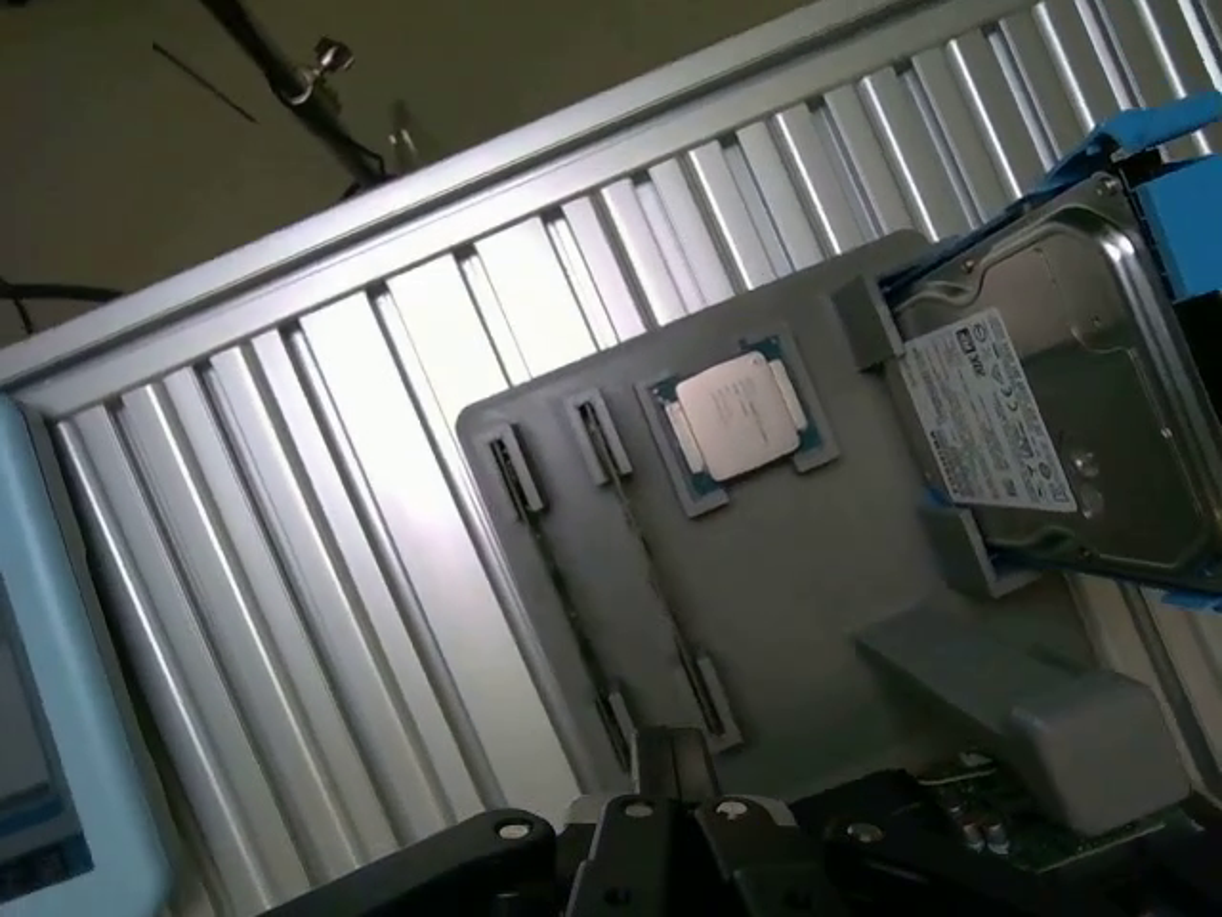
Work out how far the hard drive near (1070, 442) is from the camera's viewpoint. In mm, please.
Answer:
199
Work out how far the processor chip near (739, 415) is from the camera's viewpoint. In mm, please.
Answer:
291
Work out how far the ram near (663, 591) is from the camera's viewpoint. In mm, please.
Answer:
302
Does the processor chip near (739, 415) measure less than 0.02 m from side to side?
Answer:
No.
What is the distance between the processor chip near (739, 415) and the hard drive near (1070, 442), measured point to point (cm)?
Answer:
11.8
